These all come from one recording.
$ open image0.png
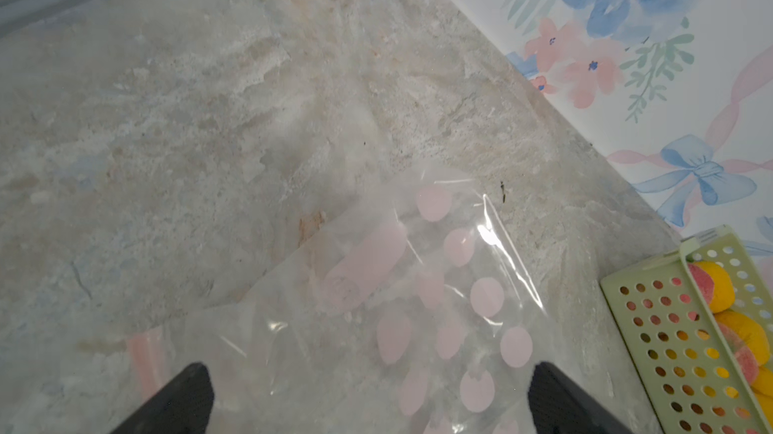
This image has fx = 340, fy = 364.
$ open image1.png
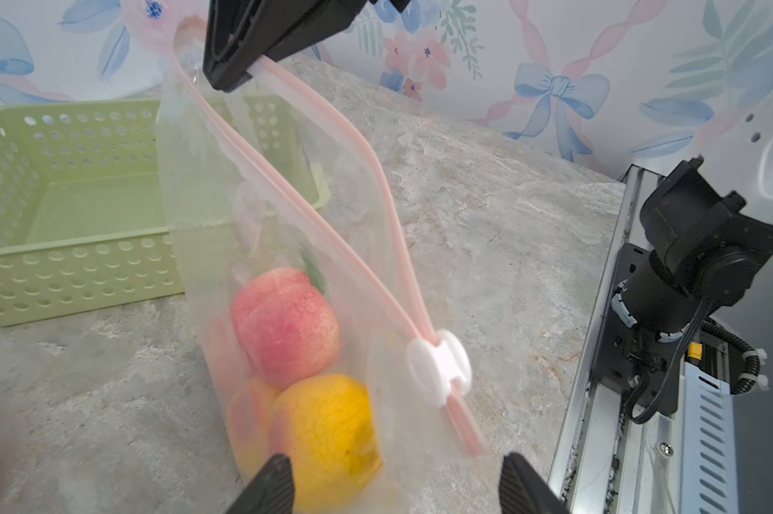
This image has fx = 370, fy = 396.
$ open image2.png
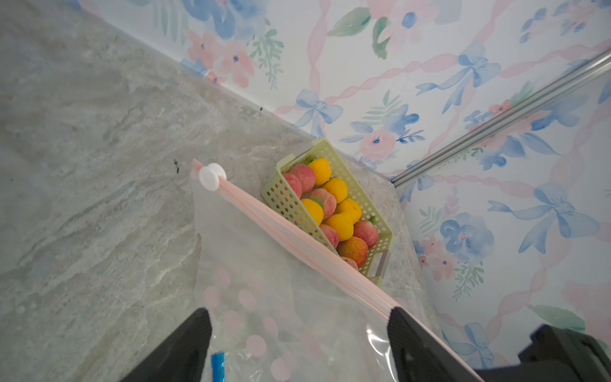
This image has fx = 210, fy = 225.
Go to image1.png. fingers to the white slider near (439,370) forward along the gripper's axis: 2 cm.
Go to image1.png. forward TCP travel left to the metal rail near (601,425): 15 cm.
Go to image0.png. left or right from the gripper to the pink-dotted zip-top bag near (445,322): Right.
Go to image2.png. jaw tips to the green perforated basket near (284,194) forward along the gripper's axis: 29 cm.
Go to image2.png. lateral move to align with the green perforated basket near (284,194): 3 cm to the left.
